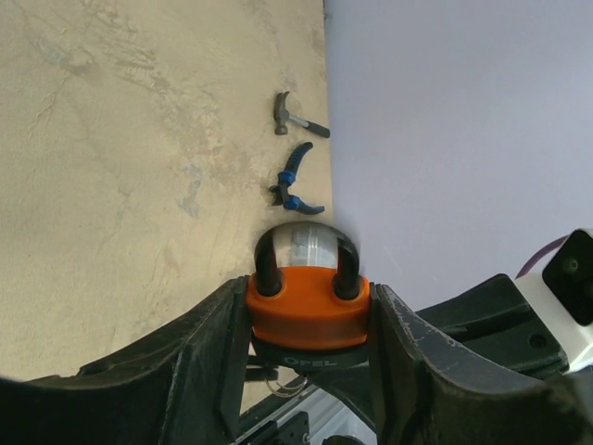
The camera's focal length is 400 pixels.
Query: how far apart the spot at pixel (20, 268) and the spot at pixel (297, 112)
Measure in inches.
Result: 17.7
Query: the depth at the spot at pixel (101, 288)? Measure in inches.
Result: 13.4
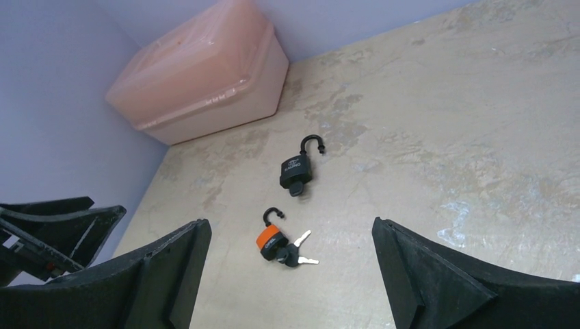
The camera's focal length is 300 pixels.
Query: how far apart the spot at pixel (275, 160) and the spot at pixel (195, 245)
Measure in inches.
Result: 18.6
Query: the depth at the spot at pixel (156, 225)? Measure in inches.
Result: 27.4
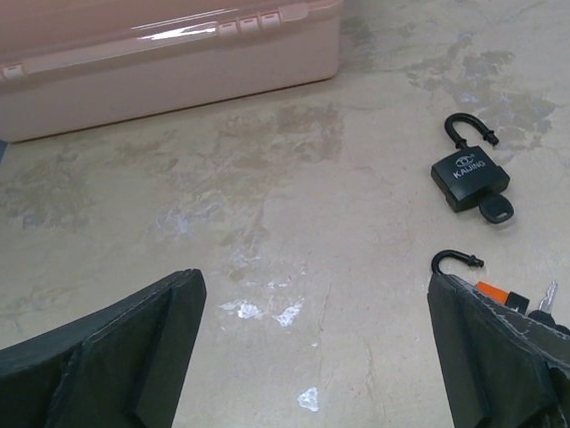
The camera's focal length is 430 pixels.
Query: how far apart the spot at pixel (247, 345) and the spot at pixel (524, 183)
Measure in inches.
Result: 11.5
Query: the depth at the spot at pixel (421, 142)? Measure in inches.
Result: 16.9
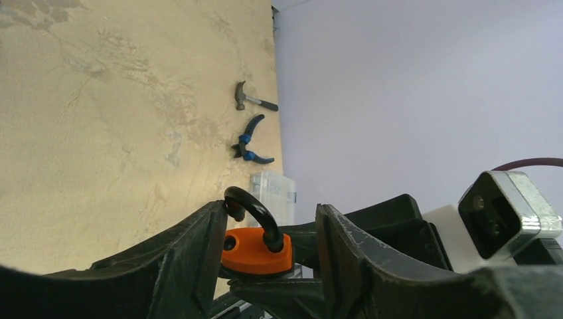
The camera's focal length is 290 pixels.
Query: how far apart the spot at pixel (352, 193) and the spot at pixel (394, 18)
Measure in inches.
Result: 17.2
Query: the depth at the spot at pixel (149, 281)? Measure in inches.
Result: 2.6
